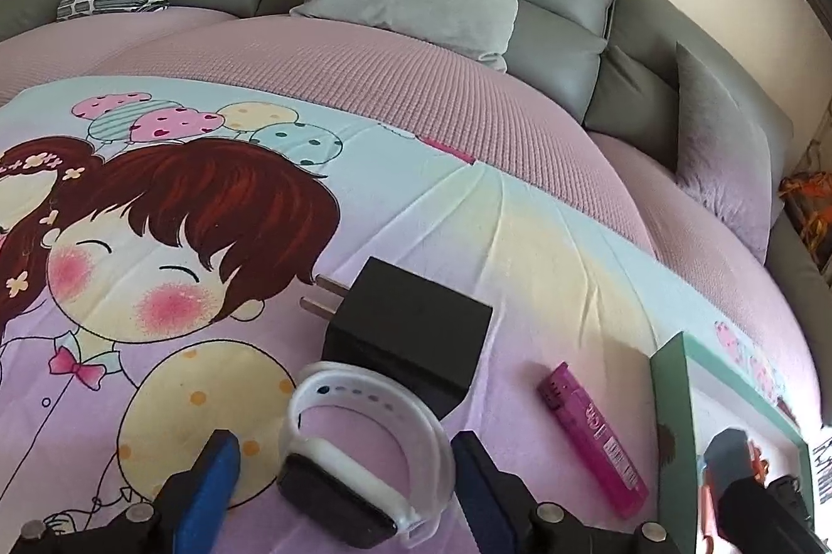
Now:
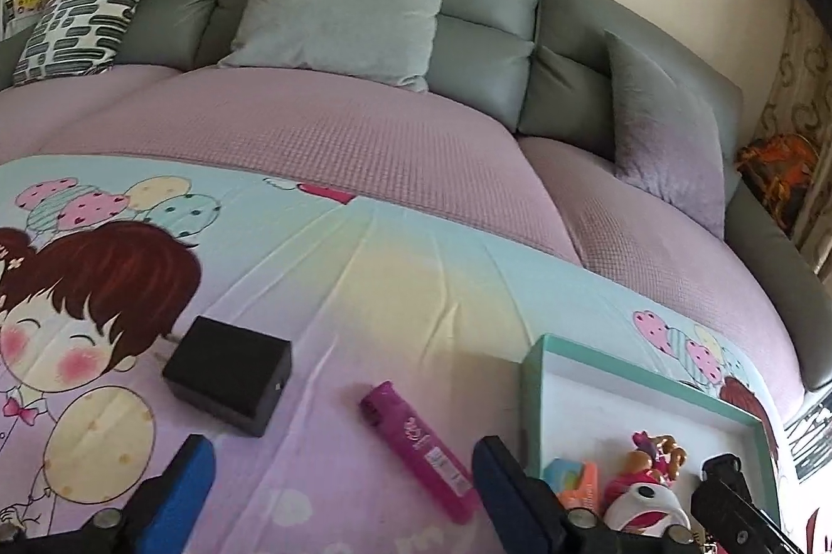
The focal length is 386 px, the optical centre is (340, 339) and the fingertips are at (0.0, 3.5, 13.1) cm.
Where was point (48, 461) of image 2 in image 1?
[125, 447]
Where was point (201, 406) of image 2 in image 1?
[383, 373]
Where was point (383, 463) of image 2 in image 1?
[559, 453]
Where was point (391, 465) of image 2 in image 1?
[566, 456]
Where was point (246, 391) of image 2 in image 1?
[457, 359]
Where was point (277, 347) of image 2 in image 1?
[482, 310]
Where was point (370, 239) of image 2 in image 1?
[508, 205]
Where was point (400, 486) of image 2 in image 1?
[574, 478]
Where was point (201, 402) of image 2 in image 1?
[383, 367]
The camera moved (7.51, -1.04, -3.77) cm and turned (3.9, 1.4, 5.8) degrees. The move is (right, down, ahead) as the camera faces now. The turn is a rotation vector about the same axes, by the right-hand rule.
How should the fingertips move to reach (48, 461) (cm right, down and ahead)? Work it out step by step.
In image 1: (125, 447)
Lens distortion: too large to triangulate
Estimated depth: about 14.4 cm
Right of the camera: about -14.5 cm
Down from the camera: about 6.1 cm
From the fingertips = (right, down, depth) - fingertips = (-14.5, 6.1, 14.4) - (0.0, 3.5, 13.1) = (-14.5, 2.6, 1.3) cm
Is that point where the fingertips would close? no
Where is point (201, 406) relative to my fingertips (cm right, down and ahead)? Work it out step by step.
In image 1: (383, 373)
Lens distortion: small
Without the rotation = (383, 373) rotated by (-3.9, -1.4, -5.8) degrees = (378, 395)
Parallax in x = 378 - 201 = 177 px
Pixels from centre = 378 - 340 = 38 px
Depth = (focal length * move right - pixels from centre * move ahead) / parallax = (386 * 7.51 - 38 * (-3.77)) / 177 = (2898.86 - (-143.26)) / 177 = 3042.12 / 177 = 17.2 cm
Right of the camera: about -6.6 cm
Down from the camera: about 3.2 cm
From the fingertips = (right, down, depth) - fingertips = (-6.6, 3.2, 17.2) - (0.0, 3.5, 13.1) = (-6.6, -0.3, 4.1) cm
Is that point where the fingertips would close? no
